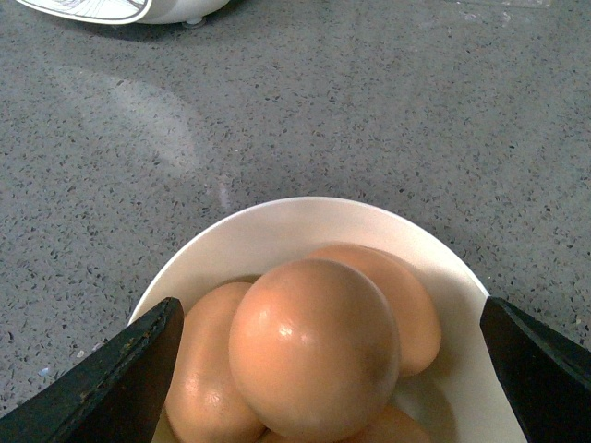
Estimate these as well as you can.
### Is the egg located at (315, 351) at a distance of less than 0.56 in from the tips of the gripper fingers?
No

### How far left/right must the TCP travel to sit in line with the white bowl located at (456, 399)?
0.04 m right.

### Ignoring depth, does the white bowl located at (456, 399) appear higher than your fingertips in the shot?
No.

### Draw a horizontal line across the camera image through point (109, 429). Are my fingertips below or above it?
Above.

